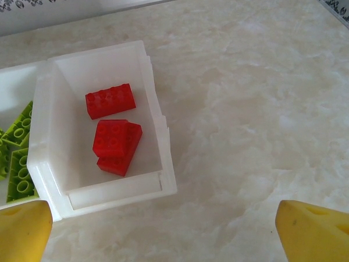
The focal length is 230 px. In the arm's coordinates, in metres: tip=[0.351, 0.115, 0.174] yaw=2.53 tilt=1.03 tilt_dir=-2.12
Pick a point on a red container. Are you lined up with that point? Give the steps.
Red container: pixel (160, 137)
Going straight down, the gripper lands at: (180, 248)
Error right in the image ≈ -0.012 m
Error up in the image ≈ 0.087 m
Image right, in the arm's axes = (cos(yaw), sin(yaw)) = (cos(2.53), sin(2.53)) = (-0.819, 0.574)
Image up, in the arm's axes = (-sin(yaw), cos(yaw)) = (-0.574, -0.819)
Move = error right × image right + error up × image up = -0.012 × (-0.819, 0.574) + 0.087 × (-0.574, -0.819) = (-0.040, -0.078) m
Target = tip + move = (0.351, 0.115) + (-0.040, -0.078) = (0.311, 0.037) m
Length of the move = √((-0.040)² + (-0.078)²) = 0.088 m
Lined up (within 0.02 m)? 0.088 ≥ 0.02, so no
